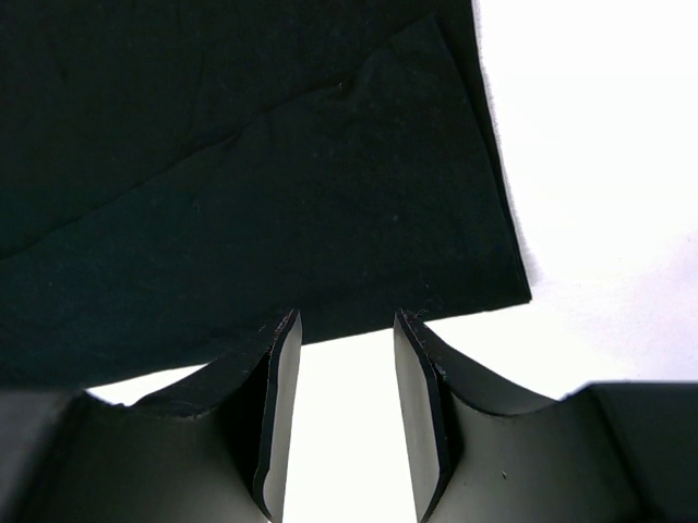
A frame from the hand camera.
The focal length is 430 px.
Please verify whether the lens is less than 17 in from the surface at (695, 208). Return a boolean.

True

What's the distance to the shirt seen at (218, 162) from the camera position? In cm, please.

24.5 cm.

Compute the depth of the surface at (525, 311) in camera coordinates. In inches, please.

9.1 in.

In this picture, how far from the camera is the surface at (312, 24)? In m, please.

0.210 m.

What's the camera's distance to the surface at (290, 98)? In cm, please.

22.4 cm.

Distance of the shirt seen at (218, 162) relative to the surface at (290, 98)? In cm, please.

5.7 cm.

